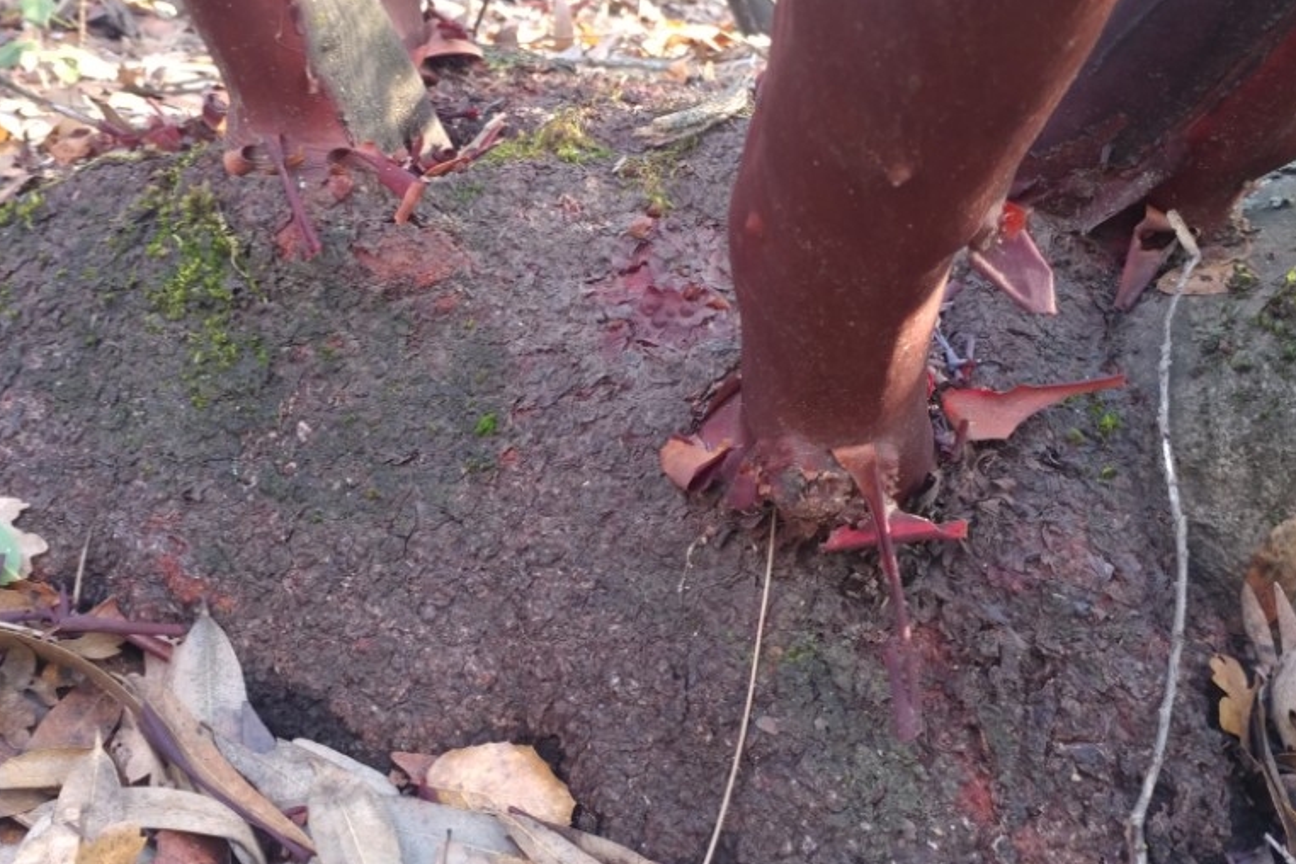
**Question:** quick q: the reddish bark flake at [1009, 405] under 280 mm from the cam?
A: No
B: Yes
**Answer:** A

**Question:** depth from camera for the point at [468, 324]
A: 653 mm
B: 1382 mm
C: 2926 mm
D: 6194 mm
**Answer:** A

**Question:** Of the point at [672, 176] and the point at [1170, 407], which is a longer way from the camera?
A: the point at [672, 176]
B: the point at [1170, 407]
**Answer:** A

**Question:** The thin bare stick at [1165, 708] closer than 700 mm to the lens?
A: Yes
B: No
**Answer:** A

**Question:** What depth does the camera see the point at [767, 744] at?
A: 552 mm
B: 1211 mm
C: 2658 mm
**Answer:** A

